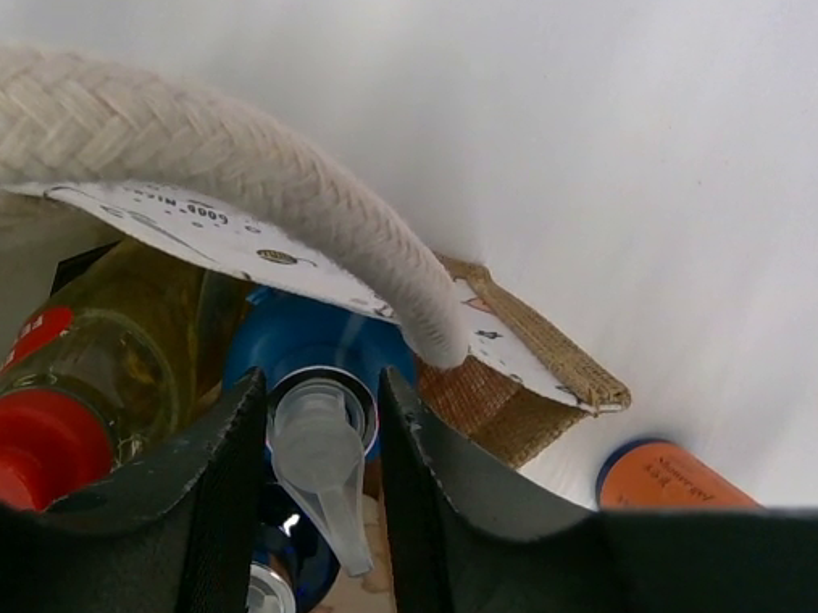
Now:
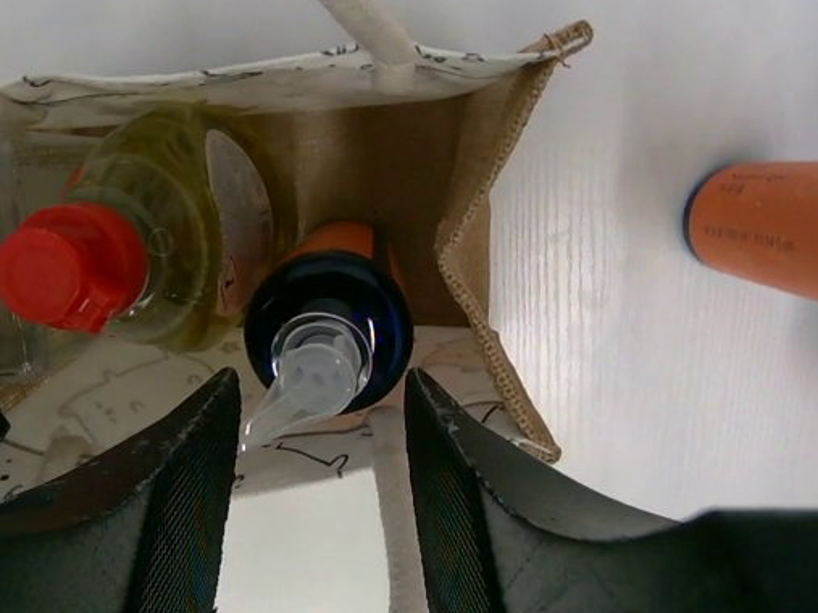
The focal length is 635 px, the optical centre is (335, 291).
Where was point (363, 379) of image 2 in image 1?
moved
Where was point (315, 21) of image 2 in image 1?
[349, 152]
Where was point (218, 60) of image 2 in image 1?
hidden
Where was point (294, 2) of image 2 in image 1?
[337, 125]
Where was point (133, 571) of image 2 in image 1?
on the gripper
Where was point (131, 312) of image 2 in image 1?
hidden
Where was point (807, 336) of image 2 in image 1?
hidden
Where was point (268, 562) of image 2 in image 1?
out of view
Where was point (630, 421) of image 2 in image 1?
out of view
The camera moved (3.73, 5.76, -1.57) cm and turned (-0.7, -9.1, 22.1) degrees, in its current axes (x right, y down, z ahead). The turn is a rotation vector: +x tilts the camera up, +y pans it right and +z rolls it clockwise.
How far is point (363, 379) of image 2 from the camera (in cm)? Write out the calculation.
In image 1: it moved, so can't triangulate
Estimated depth ≈ 17.6 cm
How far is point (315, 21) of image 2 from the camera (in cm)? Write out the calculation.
In image 1: (349, 152)
Lens distortion: small
Corrected for the turn = (349, 152) rotated by (0.7, 9.1, -22.1) degrees = (393, 128)
Parallax in y = 128 − 21 = 107 px
Pixels from centre = 128 − 291 = -163 px
Depth = (focal length × move down − pixels from centre × move ahead) / parallax = (635 × 5.76 − (-163) × (-1.57)) / 107 = (3657.6 − 255.91) / 107 = 3401.69 / 107 = 31.8 cm
